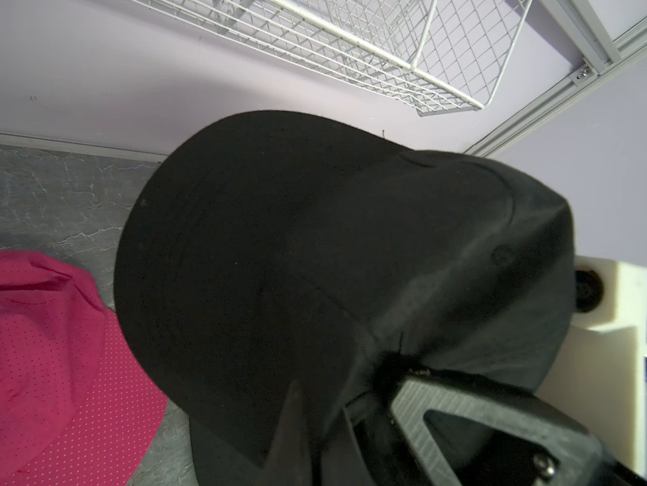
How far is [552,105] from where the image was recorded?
56.0 centimetres

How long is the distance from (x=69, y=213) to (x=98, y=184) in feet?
0.154

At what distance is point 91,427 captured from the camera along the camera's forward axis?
0.239 m

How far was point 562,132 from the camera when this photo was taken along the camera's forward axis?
566mm

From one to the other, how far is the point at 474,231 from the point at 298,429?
7.2 cm

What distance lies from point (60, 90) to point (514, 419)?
463 mm

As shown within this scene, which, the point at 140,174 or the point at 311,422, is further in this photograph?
the point at 140,174

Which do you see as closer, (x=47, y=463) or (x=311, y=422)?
(x=311, y=422)

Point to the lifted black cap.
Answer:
(313, 252)

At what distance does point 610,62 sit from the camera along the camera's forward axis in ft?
1.614

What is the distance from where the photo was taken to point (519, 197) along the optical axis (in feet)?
0.296

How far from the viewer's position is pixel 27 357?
20.5 cm

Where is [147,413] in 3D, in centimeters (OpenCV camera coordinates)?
(-17.8, 16.1, 26.6)

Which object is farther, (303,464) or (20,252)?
(20,252)

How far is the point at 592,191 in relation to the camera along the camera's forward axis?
1.774 ft

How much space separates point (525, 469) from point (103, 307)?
349mm

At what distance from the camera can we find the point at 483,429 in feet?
0.313

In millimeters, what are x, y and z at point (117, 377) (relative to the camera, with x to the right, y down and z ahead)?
(-208, 127, 262)
